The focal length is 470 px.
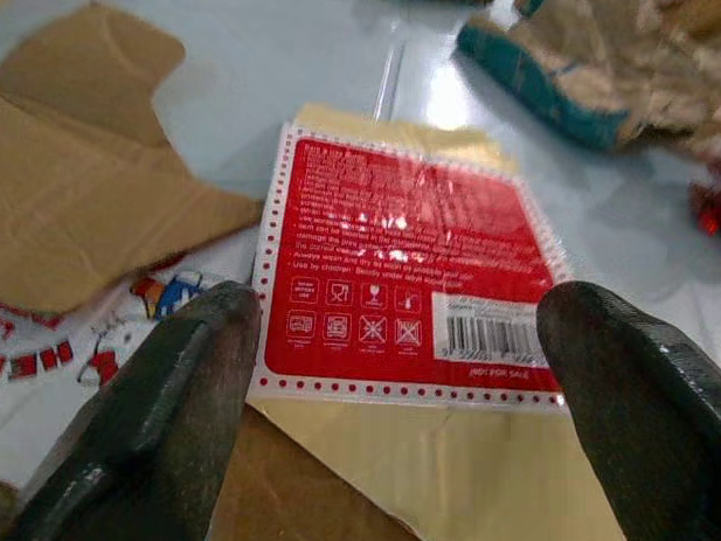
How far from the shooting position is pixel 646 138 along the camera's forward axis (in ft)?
0.624

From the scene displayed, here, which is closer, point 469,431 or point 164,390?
point 164,390

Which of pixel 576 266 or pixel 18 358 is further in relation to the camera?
pixel 576 266

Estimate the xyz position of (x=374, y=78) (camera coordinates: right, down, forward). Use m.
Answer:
(0.006, -0.080, 0.198)

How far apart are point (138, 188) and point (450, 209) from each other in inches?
3.63

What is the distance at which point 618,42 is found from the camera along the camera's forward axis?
0.204m

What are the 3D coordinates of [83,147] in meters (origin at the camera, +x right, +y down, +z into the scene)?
(-0.084, -0.037, 0.143)

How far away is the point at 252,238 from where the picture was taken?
137 mm

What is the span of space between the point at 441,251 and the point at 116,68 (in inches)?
5.20

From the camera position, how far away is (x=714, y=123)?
0.587 ft

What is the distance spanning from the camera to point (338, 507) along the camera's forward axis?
0.097 metres

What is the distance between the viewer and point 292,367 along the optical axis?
0.353 feet

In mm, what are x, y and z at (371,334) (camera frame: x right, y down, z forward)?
(2, 15, 114)

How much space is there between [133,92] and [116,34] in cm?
3.3

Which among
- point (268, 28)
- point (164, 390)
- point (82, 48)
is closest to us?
point (164, 390)

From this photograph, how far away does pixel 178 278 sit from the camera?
4.98 inches

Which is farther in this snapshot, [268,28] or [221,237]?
[268,28]

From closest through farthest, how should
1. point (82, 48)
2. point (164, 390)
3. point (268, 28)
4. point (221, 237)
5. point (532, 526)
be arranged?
point (164, 390), point (532, 526), point (221, 237), point (82, 48), point (268, 28)

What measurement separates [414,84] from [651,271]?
11.7 centimetres

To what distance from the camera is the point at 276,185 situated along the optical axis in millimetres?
138

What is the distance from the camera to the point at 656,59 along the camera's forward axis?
198mm
